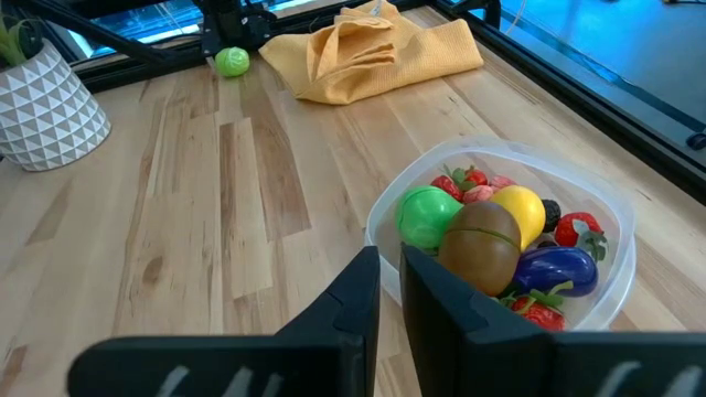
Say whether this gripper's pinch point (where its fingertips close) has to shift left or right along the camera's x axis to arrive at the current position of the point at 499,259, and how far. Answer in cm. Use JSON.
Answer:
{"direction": "right", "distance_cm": 7.5}

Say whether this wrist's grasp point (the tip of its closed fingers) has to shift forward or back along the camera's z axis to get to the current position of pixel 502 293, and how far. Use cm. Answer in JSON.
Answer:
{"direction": "forward", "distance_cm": 13.2}

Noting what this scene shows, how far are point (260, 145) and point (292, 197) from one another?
113 mm

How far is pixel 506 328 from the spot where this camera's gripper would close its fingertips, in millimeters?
51

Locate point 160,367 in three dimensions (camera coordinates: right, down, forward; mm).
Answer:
(-20, 17, 37)

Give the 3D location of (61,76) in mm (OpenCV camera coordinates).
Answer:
(-374, -157, 446)

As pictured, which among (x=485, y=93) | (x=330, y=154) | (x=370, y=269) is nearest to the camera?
(x=370, y=269)

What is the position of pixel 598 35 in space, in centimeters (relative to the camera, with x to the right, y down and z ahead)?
(167.3, -117.1, 251.5)

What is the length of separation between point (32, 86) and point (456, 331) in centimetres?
55.9

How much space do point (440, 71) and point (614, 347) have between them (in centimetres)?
49.9

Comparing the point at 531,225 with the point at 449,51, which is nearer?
the point at 531,225

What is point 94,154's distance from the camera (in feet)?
1.61

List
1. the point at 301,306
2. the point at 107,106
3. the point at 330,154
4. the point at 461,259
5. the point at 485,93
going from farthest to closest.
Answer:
the point at 107,106 > the point at 485,93 > the point at 330,154 > the point at 301,306 > the point at 461,259

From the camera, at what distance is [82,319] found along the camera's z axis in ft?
1.02

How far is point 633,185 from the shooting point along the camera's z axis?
1.066 feet

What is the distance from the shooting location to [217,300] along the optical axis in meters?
0.30

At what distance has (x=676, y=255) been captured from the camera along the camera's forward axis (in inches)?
10.82

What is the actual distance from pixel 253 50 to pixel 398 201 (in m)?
0.50

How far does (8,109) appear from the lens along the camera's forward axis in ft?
1.35

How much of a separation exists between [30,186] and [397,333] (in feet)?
1.66

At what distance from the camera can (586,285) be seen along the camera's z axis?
0.782ft

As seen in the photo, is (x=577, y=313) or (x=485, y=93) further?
(x=485, y=93)

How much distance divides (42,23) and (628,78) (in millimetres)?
2649

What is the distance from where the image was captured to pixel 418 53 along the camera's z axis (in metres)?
0.49

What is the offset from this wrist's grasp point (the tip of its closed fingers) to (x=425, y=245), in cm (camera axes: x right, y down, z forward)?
(3.9, 1.5, 16.7)

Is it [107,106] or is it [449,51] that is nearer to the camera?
[449,51]

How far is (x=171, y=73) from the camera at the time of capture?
641 millimetres
